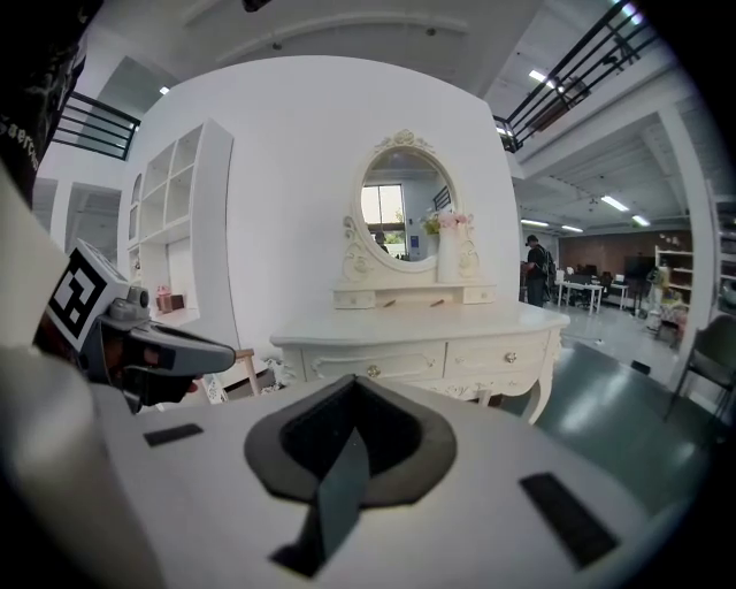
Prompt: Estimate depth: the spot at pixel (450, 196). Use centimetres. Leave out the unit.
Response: 73.6

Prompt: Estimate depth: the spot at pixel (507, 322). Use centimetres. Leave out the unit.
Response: 42.1

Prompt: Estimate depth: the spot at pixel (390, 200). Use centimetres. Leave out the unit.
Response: 77.6

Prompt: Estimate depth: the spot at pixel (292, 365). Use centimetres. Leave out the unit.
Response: 45.6

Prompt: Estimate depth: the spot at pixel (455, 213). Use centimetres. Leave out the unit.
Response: 71.4

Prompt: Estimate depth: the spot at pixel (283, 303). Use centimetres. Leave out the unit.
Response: 86.1

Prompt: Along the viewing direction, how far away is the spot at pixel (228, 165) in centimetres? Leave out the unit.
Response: 75.1

